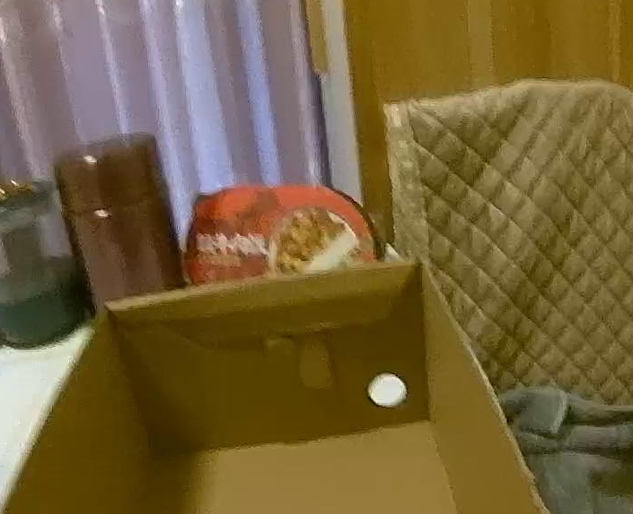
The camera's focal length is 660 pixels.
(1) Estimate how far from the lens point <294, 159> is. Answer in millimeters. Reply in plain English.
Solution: From the viewpoint of this photo, point <294, 159> is 1604 mm away.
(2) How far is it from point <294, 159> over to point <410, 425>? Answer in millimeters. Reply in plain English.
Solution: Point <294, 159> and point <410, 425> are 1184 mm apart.
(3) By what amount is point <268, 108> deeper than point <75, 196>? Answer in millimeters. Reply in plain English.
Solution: The offset in depth of point <268, 108> relative to point <75, 196> is 941 mm.
